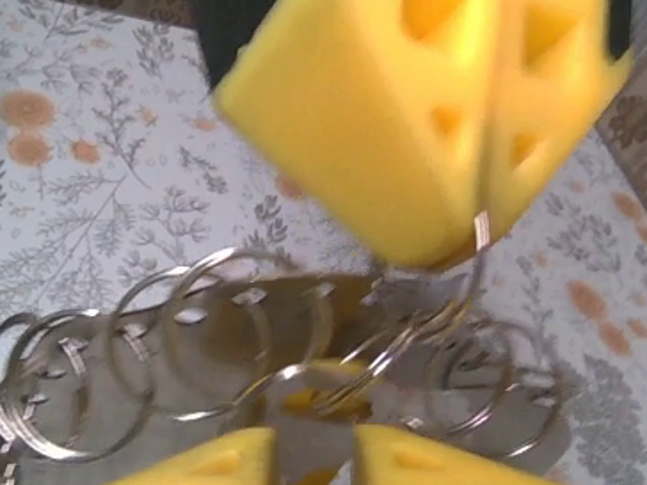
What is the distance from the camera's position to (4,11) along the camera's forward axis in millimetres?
558

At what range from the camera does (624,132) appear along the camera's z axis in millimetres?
860

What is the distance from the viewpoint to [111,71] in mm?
565

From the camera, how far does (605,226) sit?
2.356ft

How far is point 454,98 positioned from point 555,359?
531 mm

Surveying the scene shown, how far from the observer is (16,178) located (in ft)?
1.527

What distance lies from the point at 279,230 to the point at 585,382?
10.79 inches

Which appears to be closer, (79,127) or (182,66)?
(79,127)

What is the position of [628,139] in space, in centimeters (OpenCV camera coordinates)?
(37.5, -12.7, 85.4)

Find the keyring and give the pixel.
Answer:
(144,345)

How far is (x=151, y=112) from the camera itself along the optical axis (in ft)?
1.822

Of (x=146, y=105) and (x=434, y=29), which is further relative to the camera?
(x=146, y=105)

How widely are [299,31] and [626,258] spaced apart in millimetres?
691

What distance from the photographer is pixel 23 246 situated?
0.438 m

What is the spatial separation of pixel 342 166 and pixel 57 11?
580 mm

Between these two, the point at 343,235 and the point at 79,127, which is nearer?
the point at 79,127

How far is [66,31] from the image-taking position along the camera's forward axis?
0.573 m

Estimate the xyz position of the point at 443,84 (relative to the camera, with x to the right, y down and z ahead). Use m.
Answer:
(0.014, -0.019, 0.081)
